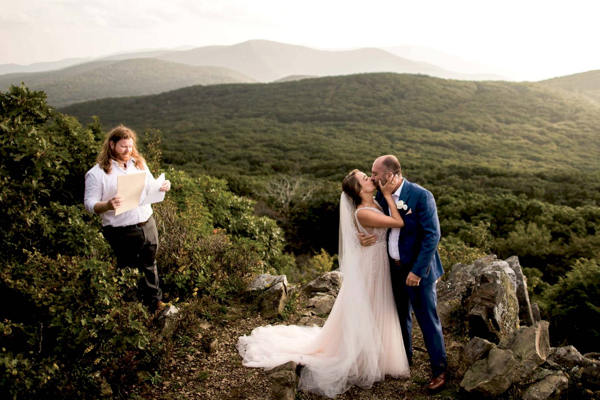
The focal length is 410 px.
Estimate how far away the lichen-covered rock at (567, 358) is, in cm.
433.6
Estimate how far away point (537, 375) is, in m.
3.955
